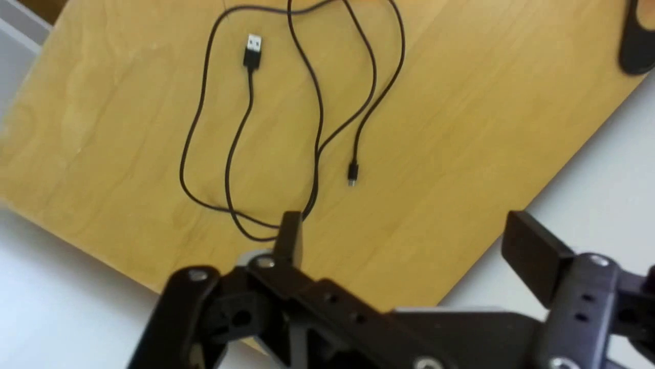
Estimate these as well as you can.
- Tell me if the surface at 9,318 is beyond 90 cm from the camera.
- Nope
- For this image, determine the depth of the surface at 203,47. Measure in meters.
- Approx. 0.348 m
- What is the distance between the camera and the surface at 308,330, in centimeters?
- Approx. 9.2 cm
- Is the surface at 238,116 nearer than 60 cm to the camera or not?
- Yep
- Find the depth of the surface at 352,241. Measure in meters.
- Approx. 0.421 m
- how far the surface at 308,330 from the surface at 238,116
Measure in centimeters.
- Approx. 30.9 cm
